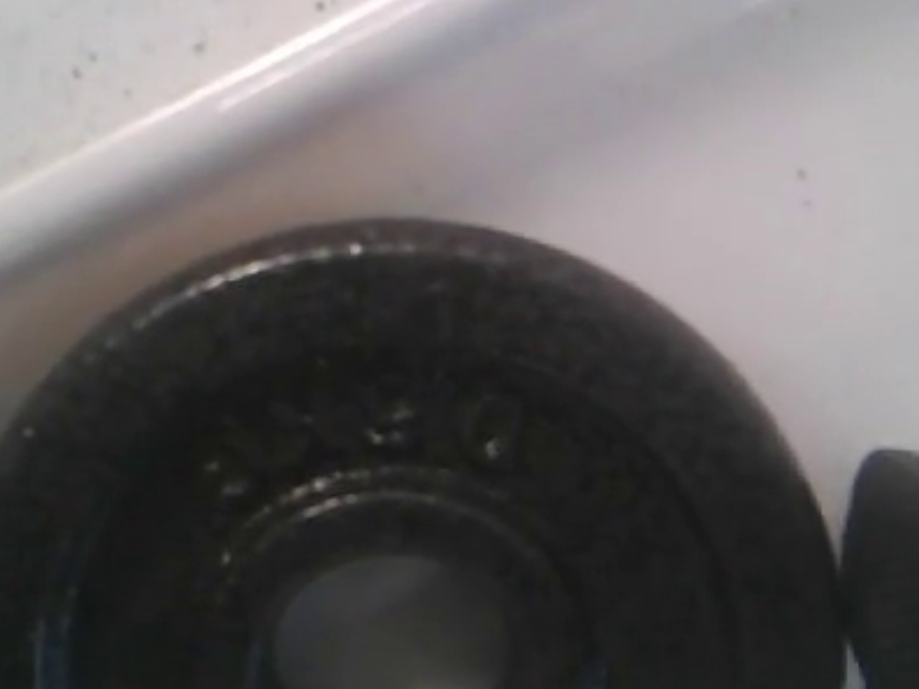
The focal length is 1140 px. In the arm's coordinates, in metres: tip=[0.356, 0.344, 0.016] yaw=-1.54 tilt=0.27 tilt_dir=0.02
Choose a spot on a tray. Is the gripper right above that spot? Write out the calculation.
Tray: pixel (790, 75)
Going straight down, the gripper lands at: (368, 616)
Offset right in the picture ≈ 0.044 m
Offset up in the picture ≈ 0.058 m
Picture right, in the arm's axes = (cos(yaw), sin(yaw)) = (cos(-1.54), sin(-1.54)) = (0.031, -1.000)
Picture up, in the arm's axes = (-sin(yaw), cos(yaw)) = (1.000, 0.031)
Move = offset right × picture right + offset up × picture up = 0.044 × (0.031, -1.000) + 0.058 × (1.000, 0.031) = (0.059, -0.042) m
New position = tip + move = (0.356, 0.344) + (0.059, -0.042) = (0.415, 0.302) m
Distance to move = √(0.059² + (-0.042)²) = 0.072 m
Lined up (within 0.02 m)? 0.072 ≥ 0.02, so no
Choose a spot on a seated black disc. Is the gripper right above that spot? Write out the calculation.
Seated black disc: pixel (456, 395)
Going straight down, the gripper lands at: (368, 616)
Offset right in the picture ≈ 0.007 m
Offset up in the picture ≈ 0.027 m
Picture right, in the arm's axes = (cos(yaw), sin(yaw)) = (cos(-1.54), sin(-1.54)) = (0.031, -1.000)
Picture up, in the arm's axes = (-sin(yaw), cos(yaw)) = (1.000, 0.031)
Move = offset right × picture right + offset up × picture up = 0.007 × (0.031, -1.000) + 0.027 × (1.000, 0.031) = (0.027, -0.006) m
New position = tip + move = (0.356, 0.344) + (0.027, -0.006) = (0.383, 0.338) m
Distance to move = √(0.027² + (-0.006)²) = 0.028 m
Lined up (within 0.02 m)? 0.028 ≥ 0.02, so no
